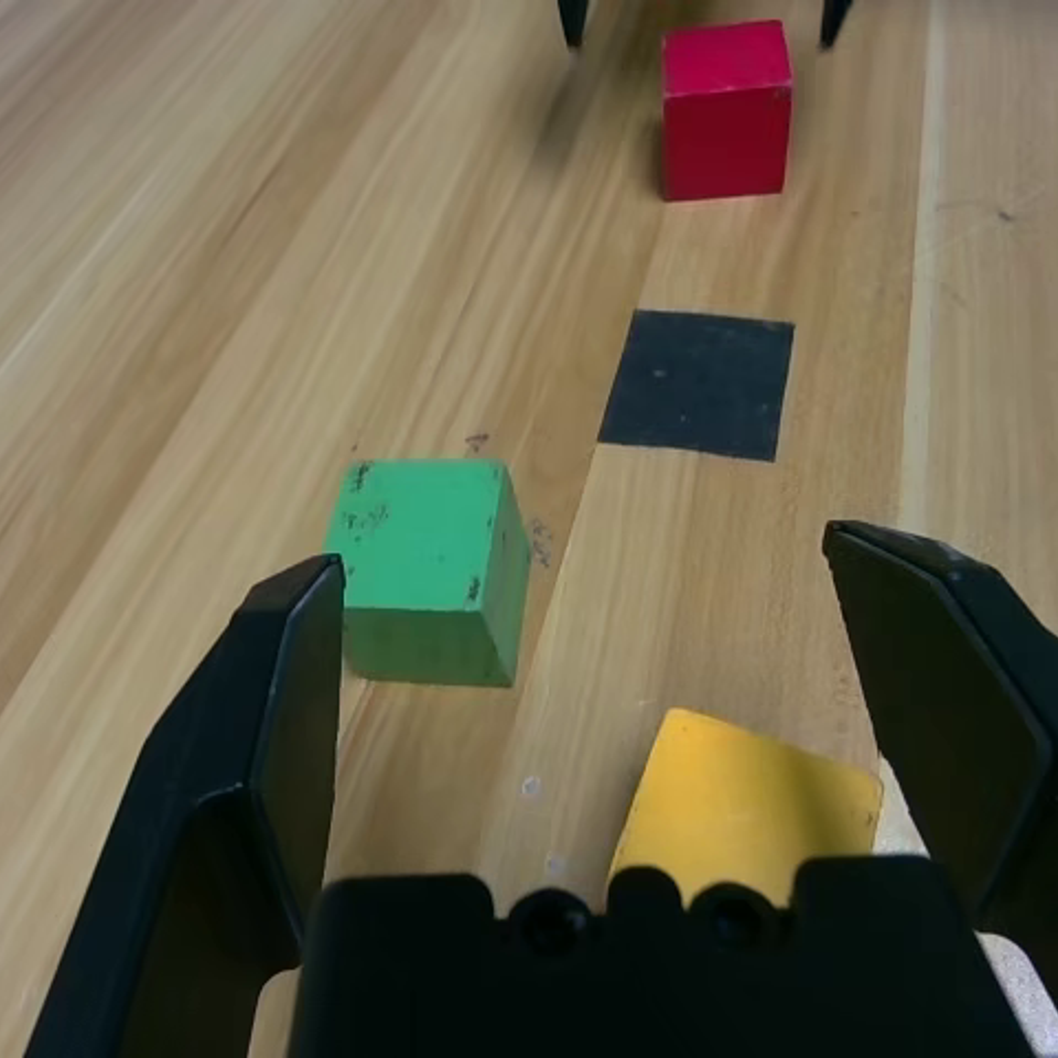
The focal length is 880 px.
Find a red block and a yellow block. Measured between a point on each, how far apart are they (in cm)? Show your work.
Red block: at (728, 78), depth ~ 27.1 cm
Yellow block: at (732, 805), depth ~ 14.9 cm
Difference across the image ~ 19.2 cm
Depth difference = 27.1 - 14.9 = 12.2 cm
Total distance = sqrt(difference across the image**2 + depth difference**2) = sqrt(19.2**2 + 12.2**2) = 22.7 cm
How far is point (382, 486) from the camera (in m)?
0.202
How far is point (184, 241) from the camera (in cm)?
34.2
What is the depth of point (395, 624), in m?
0.190
